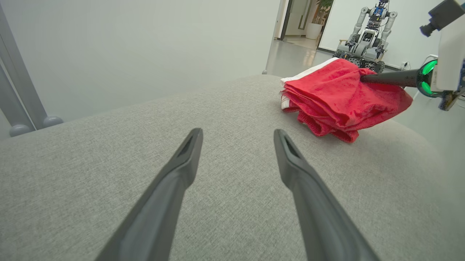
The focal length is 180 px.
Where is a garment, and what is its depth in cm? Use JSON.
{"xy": [341, 104], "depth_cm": 25.9}
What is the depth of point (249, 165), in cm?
20.8
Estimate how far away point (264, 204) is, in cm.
16.9
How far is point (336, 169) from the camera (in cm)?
22.9
